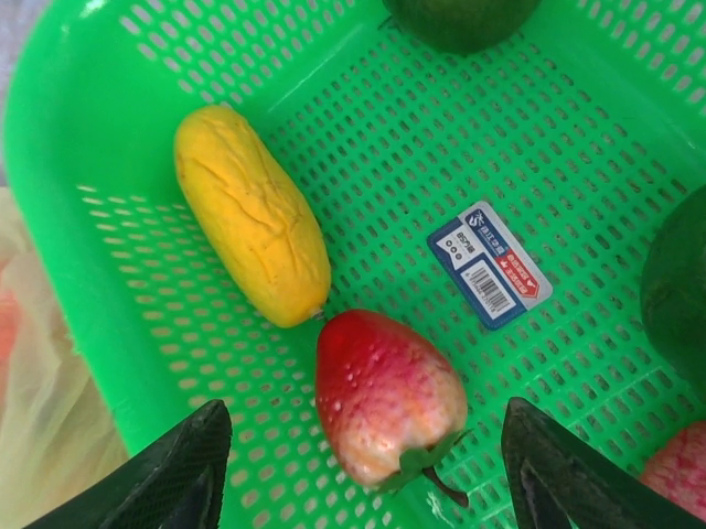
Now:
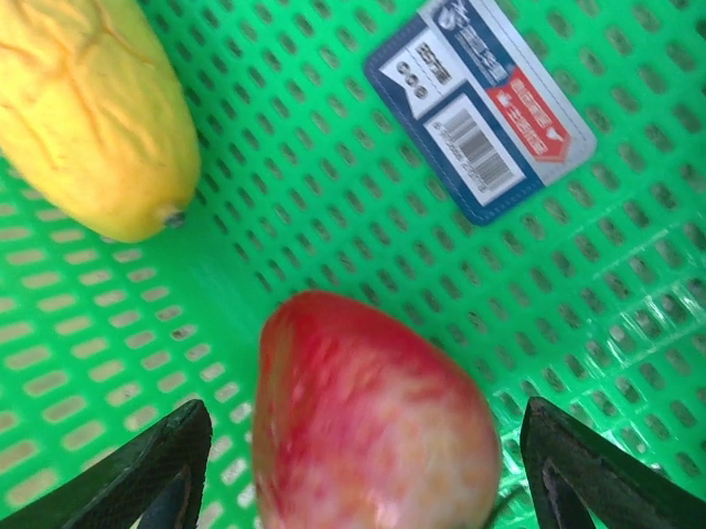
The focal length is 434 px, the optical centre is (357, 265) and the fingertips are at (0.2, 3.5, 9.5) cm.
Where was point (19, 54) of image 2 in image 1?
[264, 225]
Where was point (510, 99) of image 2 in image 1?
[507, 264]
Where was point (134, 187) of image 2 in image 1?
[305, 295]
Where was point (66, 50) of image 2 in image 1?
[286, 224]
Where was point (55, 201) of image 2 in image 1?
[256, 300]
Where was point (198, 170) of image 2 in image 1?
[329, 288]
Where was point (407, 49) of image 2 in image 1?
[451, 234]
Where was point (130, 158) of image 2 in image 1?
[307, 279]
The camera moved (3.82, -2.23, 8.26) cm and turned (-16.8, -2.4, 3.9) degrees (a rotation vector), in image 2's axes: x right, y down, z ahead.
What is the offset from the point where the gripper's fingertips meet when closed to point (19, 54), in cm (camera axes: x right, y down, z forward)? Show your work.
Same point in image 1: (264, 225)
Lens distortion: small
With the camera's turn undone = (264, 225) rotated by (16.8, 2.4, -3.9) degrees = (270, 97)
Disparity in x = 270 − 19 = 251 px
Pixels from centre = 270 − 357 = -87 px
Depth = (focal length × move right − pixels from centre × move ahead) ÷ disparity = (434 × 3.82 − (-87) × 8.26) ÷ 251 = (1657.88 − (-718.62)) ÷ 251 = 2376.5 ÷ 251 = 9.5 cm
Right of the camera = (x − centre x) × depth ÷ focal length = (19 − 357) × 9.5 ÷ 434 = -7.4 cm
Down from the camera = (y − centre y) × depth ÷ focal length = (54 − 265) × 9.5 ÷ 434 = -4.6 cm
Offset = (right, down, depth) − fingertips = (-7.4, -4.6, 9.5) − (0.2, 3.5, 9.5) = (-7.6, -8.1, 0.0) cm
Would closing now pinch that exact spot? no
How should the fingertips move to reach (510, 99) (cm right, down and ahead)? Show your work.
Same point in image 1: (507, 264)
Lens distortion: small
With the camera's turn undone = (507, 264) rotated by (16.8, 2.4, -3.9) degrees = (531, 120)
Disparity in x = 531 − 510 = 21 px
Pixels from centre = 531 − 357 = 174 px
Depth = (focal length × move right − pixels from centre × move ahead) ÷ disparity = (434 × 3.82 − 174 × 8.26) ÷ 21 = (1657.88 − 1437.24) ÷ 21 = 220.64 ÷ 21 = 10.5 cm
Right of the camera = (x − centre x) × depth ÷ focal length = (510 − 357) × 10.5 ÷ 434 = 3.7 cm
Down from the camera = (y − centre y) × depth ÷ focal length = (99 − 265) × 10.5 ÷ 434 = -4.0 cm
Offset = (right, down, depth) − fingertips = (3.7, -4.0, 10.5) − (0.2, 3.5, 9.5) = (3.5, -7.5, 1.0) cm
Would closing now pinch that exact spot? no
